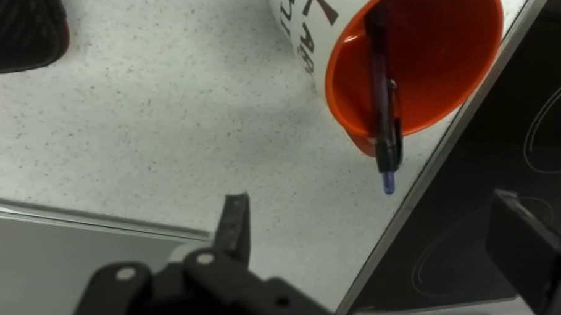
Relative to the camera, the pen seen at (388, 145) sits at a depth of 20.9 cm.
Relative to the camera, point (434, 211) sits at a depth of 45.1 cm.
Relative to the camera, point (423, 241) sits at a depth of 48.7 cm.
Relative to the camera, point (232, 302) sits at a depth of 9.4 cm.
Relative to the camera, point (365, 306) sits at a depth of 55.3 cm.
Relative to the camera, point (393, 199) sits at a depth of 42.8 cm.
